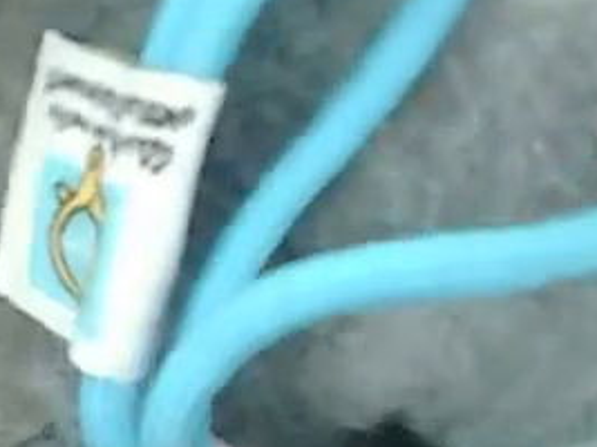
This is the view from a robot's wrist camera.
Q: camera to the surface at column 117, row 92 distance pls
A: 10.2 cm
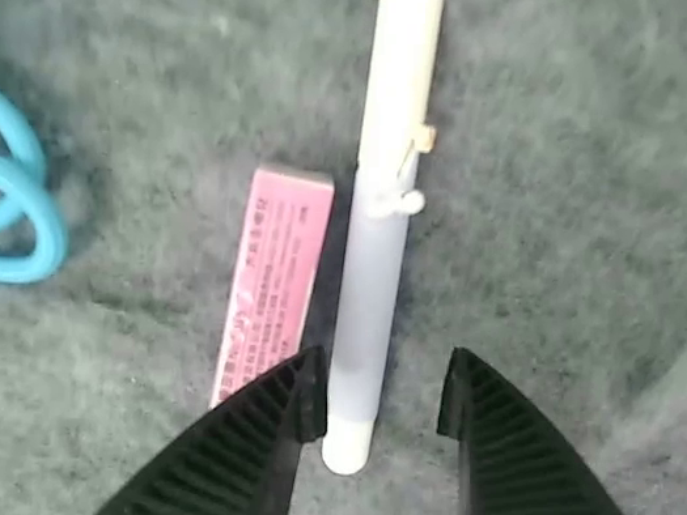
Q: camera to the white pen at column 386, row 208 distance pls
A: 12.2 cm
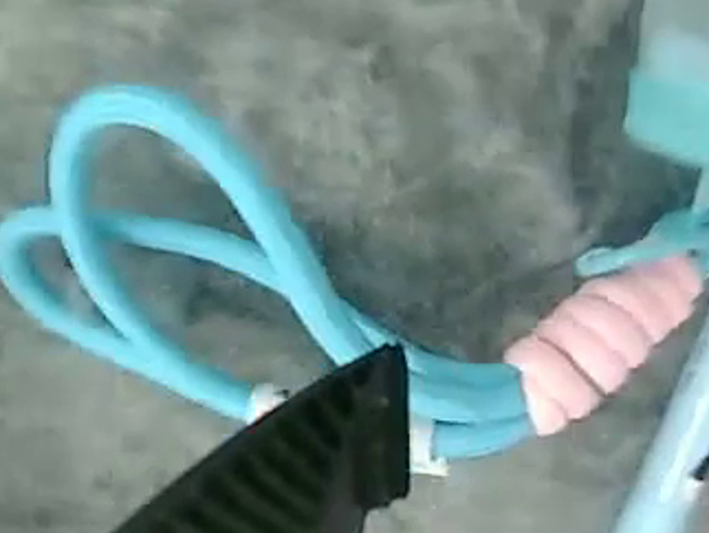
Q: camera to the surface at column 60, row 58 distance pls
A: 16.9 cm
